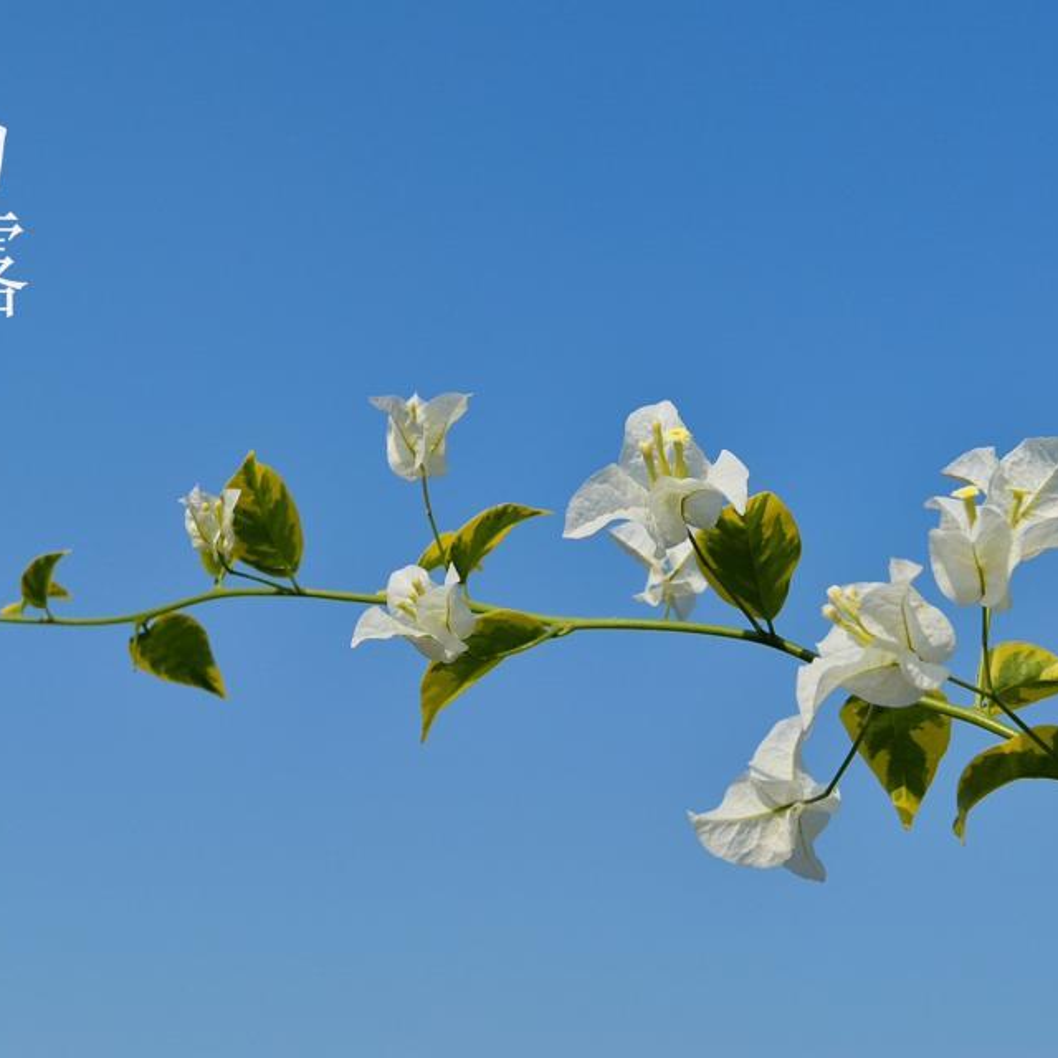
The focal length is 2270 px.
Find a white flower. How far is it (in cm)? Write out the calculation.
Location: (658, 481)
Opposite edges: (569, 503), (744, 465)
Span in pixels = √((744 - 569)² + (503 - 465)²) = 179 px
True span ≈ 5.0 cm
Distance = focal length · true span / span in pixels = 2270 · 5.0 / 179 = 63.4 cm
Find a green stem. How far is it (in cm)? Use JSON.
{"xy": [799, 648], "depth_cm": 63.7}
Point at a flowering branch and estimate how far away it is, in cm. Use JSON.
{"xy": [754, 572], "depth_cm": 63.3}
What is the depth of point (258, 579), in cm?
77.0
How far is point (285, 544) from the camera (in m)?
0.757
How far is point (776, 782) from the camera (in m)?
0.624
